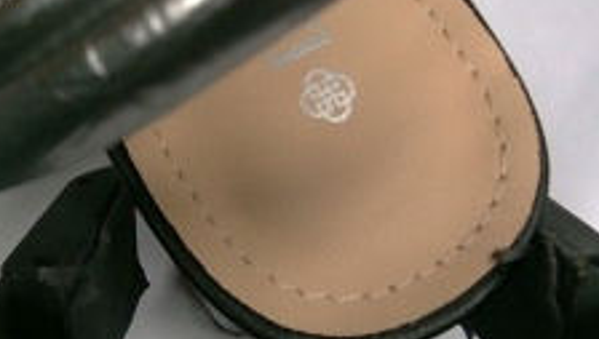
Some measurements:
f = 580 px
please estimate depth for the surface at column 597, row 94
Options: 3.4 cm | 7.0 cm | 14.7 cm

14.7 cm

Calculate the distance from the surface at column 295, row 97 to the surface at column 418, row 145.

1.8 cm

In this picture, how far from the camera is the surface at column 528, row 201?
Options: 13.3 cm | 7.9 cm

7.9 cm

I'm wondering how far the surface at column 597, row 94 is from the surface at column 493, row 270.
Options: 8.9 cm | 16.8 cm

8.9 cm

